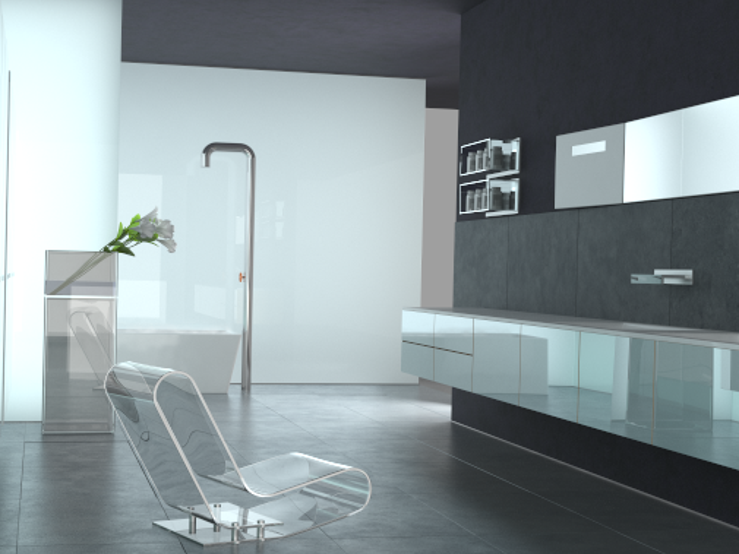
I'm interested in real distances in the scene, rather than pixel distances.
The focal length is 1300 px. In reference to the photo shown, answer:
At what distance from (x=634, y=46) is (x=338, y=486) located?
360cm

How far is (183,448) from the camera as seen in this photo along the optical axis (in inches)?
271

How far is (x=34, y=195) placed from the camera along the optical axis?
36.6 feet

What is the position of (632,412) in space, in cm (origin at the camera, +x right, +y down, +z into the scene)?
(138, 71, 682)

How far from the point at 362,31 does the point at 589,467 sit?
5669mm

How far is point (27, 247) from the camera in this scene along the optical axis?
1116cm

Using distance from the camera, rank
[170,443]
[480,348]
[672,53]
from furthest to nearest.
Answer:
[480,348] → [672,53] → [170,443]

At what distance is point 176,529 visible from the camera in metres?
6.66

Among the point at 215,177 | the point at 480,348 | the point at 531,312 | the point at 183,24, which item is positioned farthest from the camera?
the point at 215,177

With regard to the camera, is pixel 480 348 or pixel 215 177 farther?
pixel 215 177

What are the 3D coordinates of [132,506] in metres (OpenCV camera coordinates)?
(-1.35, 1.31, 7.36)

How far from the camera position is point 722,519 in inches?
290

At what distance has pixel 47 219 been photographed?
11.2 metres

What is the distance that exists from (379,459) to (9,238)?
307 centimetres

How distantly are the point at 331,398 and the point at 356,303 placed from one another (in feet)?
6.79

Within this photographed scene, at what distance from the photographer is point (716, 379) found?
6.00 m

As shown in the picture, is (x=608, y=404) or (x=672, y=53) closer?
(x=608, y=404)

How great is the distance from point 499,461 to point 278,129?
7078 mm

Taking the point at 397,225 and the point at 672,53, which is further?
the point at 397,225

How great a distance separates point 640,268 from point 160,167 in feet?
26.7

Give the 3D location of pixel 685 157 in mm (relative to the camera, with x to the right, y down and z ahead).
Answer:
(1884, -715, 7806)

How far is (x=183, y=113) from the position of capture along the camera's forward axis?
50.2 ft

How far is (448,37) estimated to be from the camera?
13.3 meters
